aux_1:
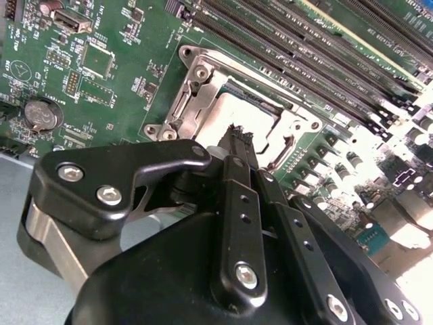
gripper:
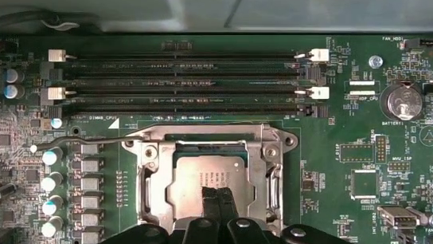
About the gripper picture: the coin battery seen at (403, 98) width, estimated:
2.3 cm.
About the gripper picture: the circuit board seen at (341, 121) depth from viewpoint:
18.6 cm.
